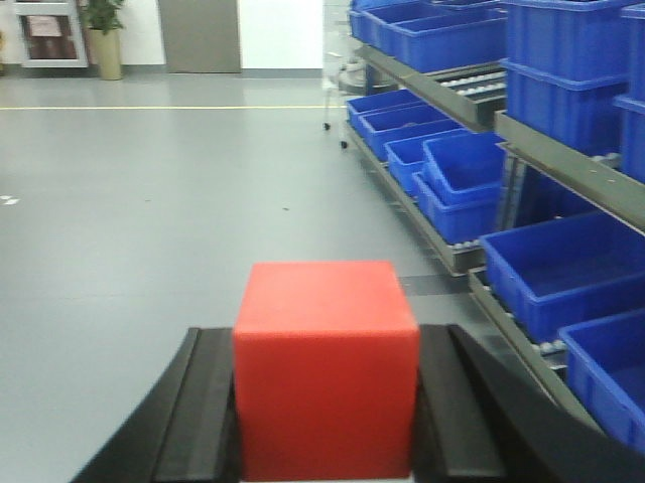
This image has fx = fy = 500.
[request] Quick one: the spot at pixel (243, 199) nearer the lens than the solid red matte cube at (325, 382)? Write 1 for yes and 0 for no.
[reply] 0
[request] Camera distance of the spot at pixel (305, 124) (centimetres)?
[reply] 397.0 centimetres
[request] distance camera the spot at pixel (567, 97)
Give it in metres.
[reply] 1.125 metres
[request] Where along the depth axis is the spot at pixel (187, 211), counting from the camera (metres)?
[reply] 2.534 metres
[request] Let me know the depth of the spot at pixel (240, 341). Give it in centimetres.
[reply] 8.7 centimetres
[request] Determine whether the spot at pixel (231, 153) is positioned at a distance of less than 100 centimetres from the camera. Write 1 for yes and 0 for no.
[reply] 0
